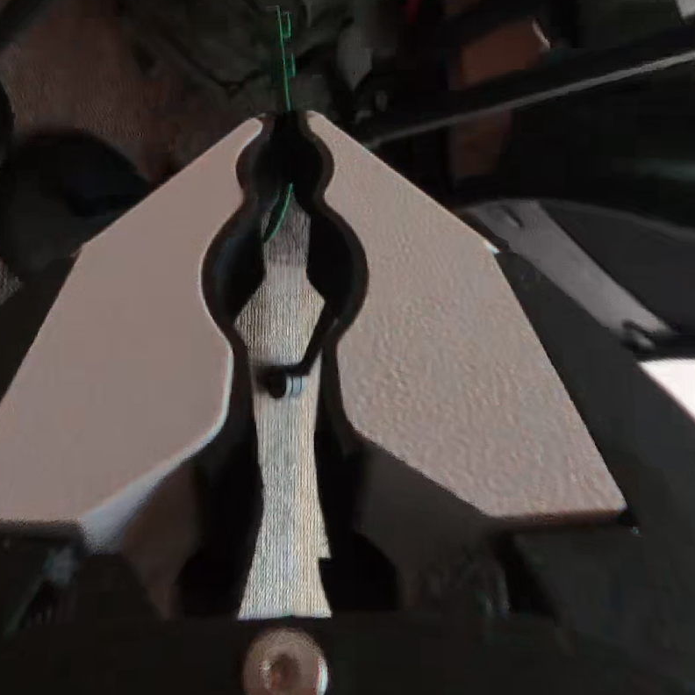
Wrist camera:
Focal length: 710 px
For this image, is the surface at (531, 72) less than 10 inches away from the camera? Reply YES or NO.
NO

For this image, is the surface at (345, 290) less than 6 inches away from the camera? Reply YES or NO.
YES

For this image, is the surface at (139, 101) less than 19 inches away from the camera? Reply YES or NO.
NO

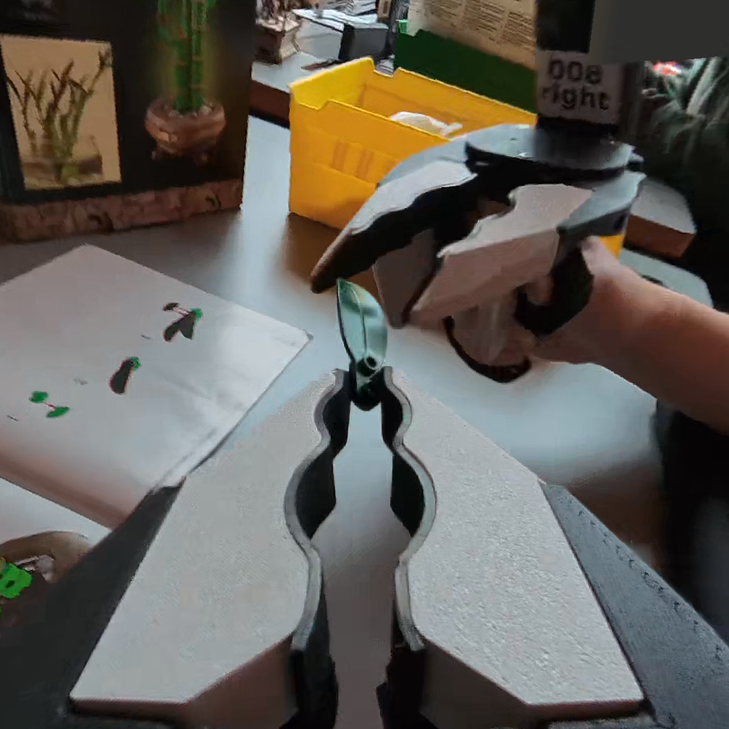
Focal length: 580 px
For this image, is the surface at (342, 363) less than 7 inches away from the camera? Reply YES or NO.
NO

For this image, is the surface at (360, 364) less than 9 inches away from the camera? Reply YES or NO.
YES

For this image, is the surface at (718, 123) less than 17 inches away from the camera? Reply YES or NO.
NO

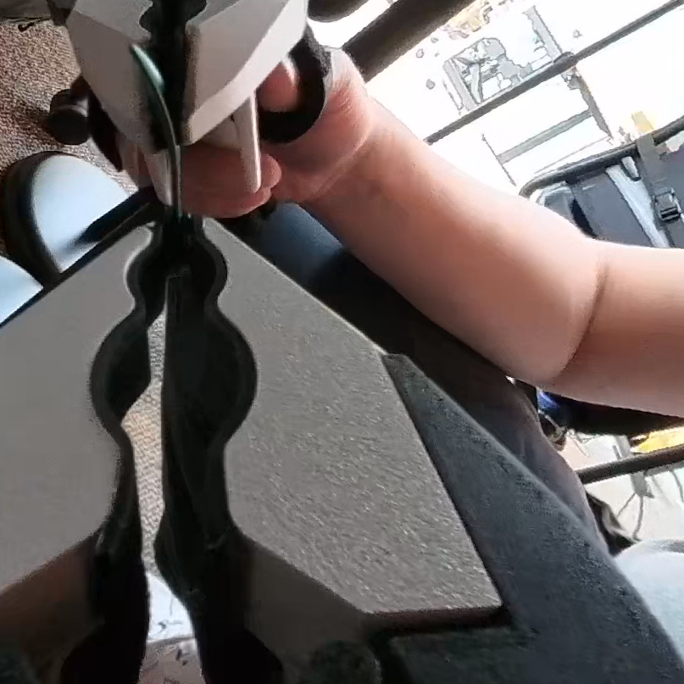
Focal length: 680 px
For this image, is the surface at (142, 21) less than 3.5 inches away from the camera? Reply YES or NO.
NO

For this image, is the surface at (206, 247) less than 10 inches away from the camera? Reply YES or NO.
YES

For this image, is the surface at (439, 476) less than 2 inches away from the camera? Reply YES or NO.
NO

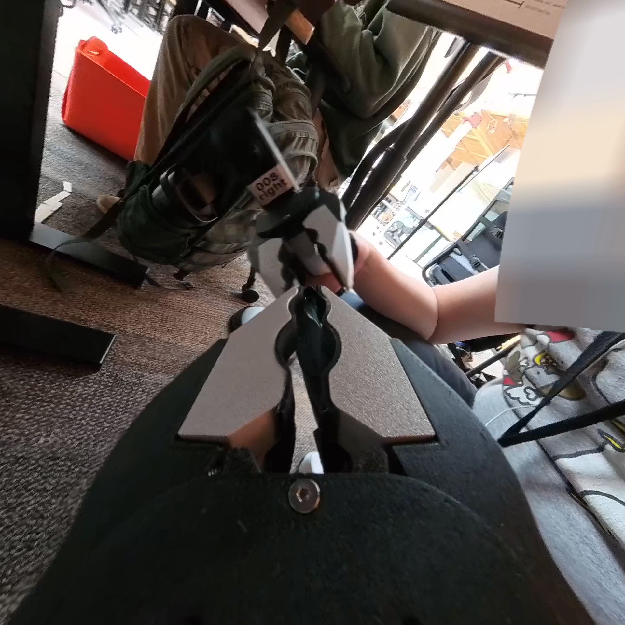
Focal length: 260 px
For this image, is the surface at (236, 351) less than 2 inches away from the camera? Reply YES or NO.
NO

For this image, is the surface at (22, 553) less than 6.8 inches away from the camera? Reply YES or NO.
NO

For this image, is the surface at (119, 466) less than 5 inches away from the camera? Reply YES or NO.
YES

